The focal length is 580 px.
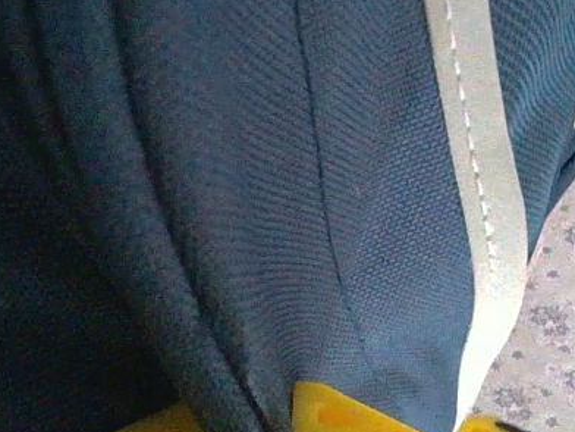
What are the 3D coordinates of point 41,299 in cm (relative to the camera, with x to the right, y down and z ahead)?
(-3.3, 1.1, 7.5)

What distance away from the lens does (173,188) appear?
0.069 metres

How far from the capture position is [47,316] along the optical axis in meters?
0.076

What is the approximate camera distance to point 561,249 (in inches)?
30.48

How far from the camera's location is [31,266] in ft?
0.240

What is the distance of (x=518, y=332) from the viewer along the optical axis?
765 millimetres

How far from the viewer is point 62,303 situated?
0.075 m

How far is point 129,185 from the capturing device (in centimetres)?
6.8

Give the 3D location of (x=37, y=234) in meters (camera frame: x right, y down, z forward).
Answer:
(-0.032, 0.002, 0.072)

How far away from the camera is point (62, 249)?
0.239 ft
